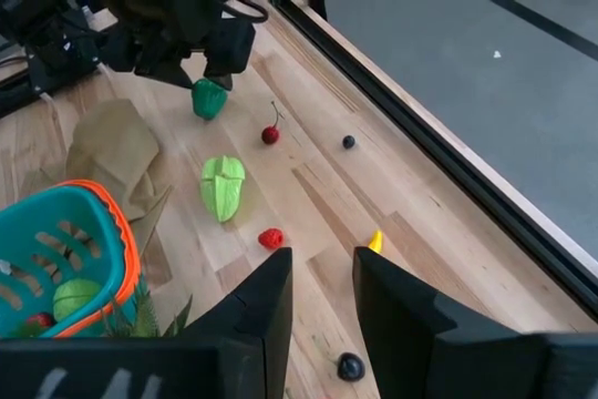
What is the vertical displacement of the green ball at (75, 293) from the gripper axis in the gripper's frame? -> 6.4 inches down.
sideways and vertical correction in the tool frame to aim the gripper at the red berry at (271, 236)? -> 1.3 inches to the left; 4.5 inches down.
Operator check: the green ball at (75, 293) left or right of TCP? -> Left.
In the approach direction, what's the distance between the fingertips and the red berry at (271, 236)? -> 9.8 inches.
